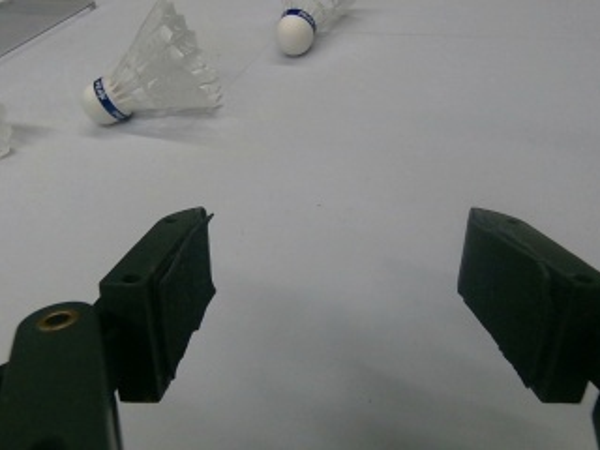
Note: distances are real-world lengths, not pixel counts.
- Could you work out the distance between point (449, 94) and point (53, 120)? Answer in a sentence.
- The real-world distance between point (449, 94) and point (53, 120) is approximately 0.252 m.
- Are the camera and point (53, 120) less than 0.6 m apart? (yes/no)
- Yes.
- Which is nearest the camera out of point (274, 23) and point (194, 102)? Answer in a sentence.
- Checking point (274, 23) against point (194, 102), the one with less depth is point (194, 102).
